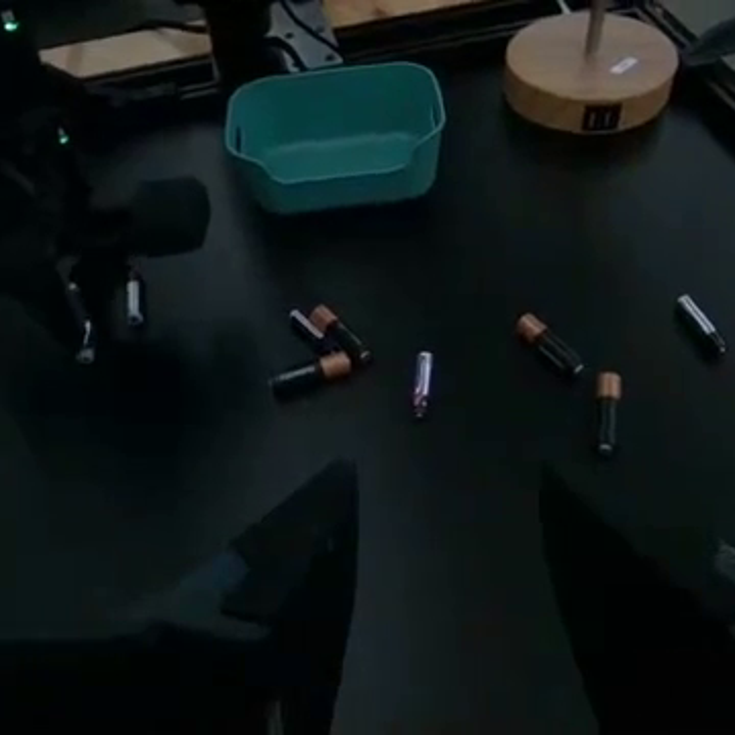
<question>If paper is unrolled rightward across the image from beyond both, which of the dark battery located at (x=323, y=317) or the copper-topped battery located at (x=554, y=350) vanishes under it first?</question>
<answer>the dark battery</answer>
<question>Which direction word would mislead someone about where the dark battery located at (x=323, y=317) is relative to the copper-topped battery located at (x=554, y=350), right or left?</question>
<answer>right</answer>
